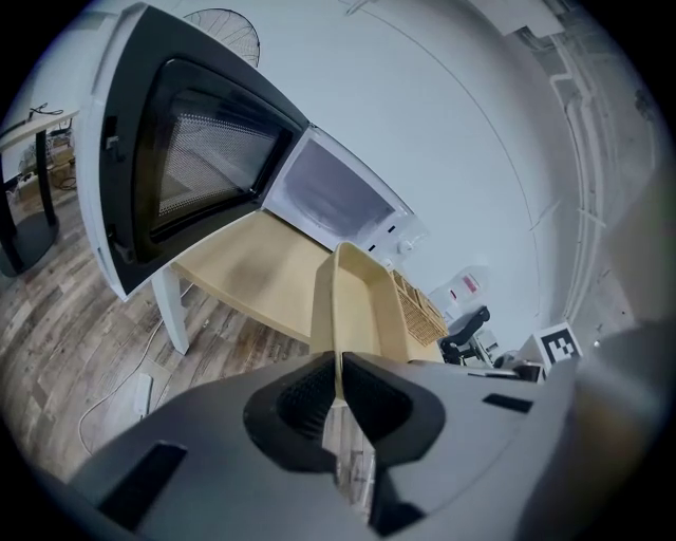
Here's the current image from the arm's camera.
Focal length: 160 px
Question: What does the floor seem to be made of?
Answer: It seems to be made of wood or wood-look planks.

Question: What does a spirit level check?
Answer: Whether a surface is level or plumb

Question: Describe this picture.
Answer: A gripper holds a tan tray in front of a table with an open white microwave, in a white-walled room.

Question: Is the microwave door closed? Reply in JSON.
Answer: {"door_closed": false, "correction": "The microwave door is open."}

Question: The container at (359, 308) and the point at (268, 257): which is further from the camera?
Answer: point at (268, 257)

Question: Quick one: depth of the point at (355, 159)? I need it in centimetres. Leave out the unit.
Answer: 34.5

